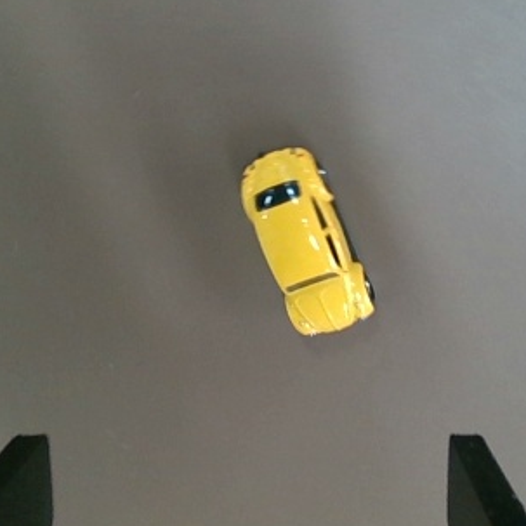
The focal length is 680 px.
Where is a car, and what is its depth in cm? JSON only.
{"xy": [306, 242], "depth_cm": 34.7}
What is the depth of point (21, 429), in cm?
44.2
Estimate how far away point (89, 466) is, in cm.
43.9
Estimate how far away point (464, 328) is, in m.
0.382
